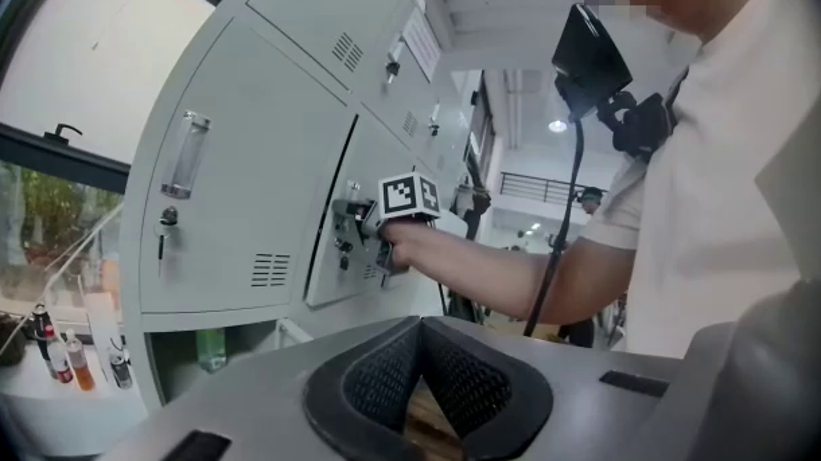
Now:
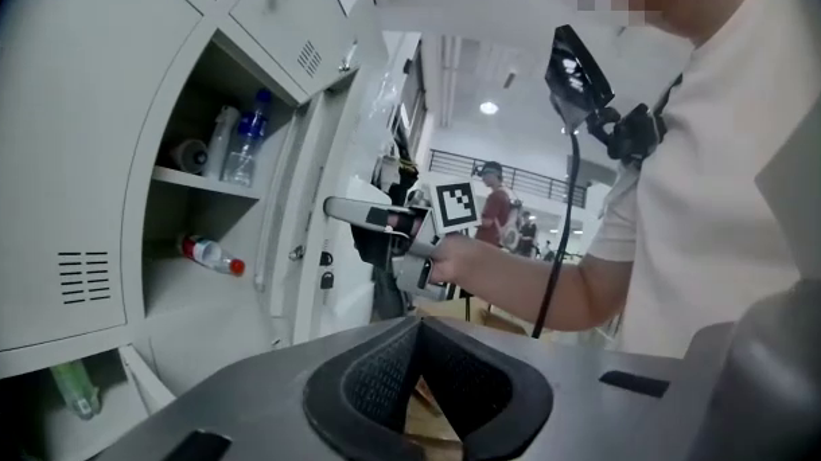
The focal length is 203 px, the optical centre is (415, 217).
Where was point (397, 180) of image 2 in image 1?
[471, 207]
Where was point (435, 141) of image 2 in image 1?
[505, 164]
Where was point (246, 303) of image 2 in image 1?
[363, 298]
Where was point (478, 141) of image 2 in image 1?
[550, 162]
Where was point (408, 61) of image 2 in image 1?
[474, 93]
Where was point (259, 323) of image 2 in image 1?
[367, 315]
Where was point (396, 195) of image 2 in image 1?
[469, 220]
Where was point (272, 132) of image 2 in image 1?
hidden
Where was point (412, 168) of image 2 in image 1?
[485, 195]
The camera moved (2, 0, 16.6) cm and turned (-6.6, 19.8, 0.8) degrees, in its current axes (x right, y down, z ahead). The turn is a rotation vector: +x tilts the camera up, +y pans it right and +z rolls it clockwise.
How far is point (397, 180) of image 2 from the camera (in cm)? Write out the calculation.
Match in image 1: (471, 207)
Lens distortion: small
With the camera's turn undone = (471, 207) rotated by (6.6, -19.8, -0.8) degrees = (399, 184)
Parallax in y = 184 - 180 = 4 px, too small to triangulate
Estimated depth ≈ 171.7 cm
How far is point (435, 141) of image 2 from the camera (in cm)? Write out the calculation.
Match in image 1: (505, 164)
Lens distortion: small
With the camera's turn undone = (505, 164) rotated by (6.6, -19.8, -0.8) degrees = (430, 143)
Parallax in x = 430 - 435 = -5 px, too small to triangulate
Estimated depth ≈ 614.7 cm
